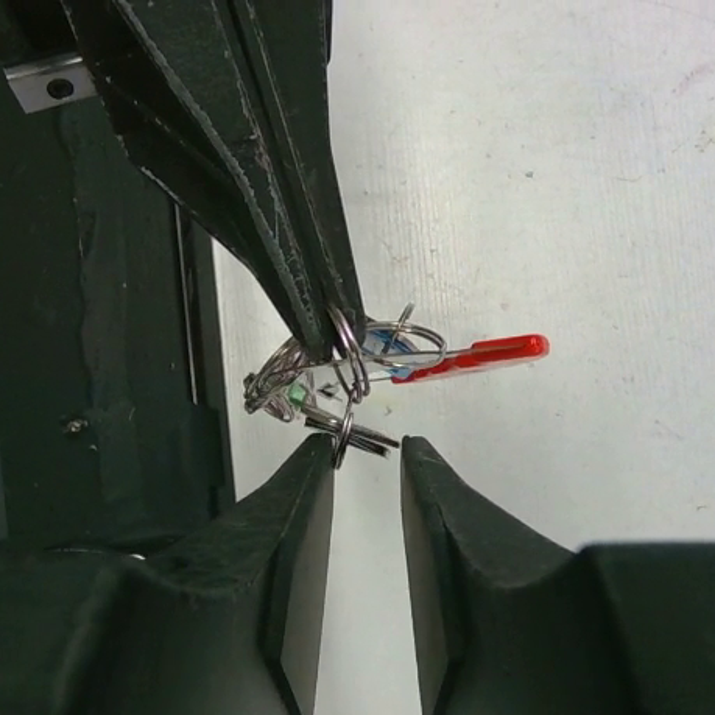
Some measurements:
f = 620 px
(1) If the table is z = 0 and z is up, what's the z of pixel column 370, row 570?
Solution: 0.0 centimeters
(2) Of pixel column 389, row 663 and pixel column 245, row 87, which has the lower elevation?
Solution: Pixel column 389, row 663
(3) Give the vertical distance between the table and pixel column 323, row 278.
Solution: 29.1 centimeters
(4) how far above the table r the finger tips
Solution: 26.4 centimeters
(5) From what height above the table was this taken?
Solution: 41.4 centimeters
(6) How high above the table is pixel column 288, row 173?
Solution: 30.1 centimeters
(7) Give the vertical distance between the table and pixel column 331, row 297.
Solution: 29.0 centimeters
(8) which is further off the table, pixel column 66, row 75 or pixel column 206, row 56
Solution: Pixel column 206, row 56
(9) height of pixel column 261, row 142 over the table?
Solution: 30.5 centimeters
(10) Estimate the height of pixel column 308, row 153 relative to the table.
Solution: 30.1 centimeters
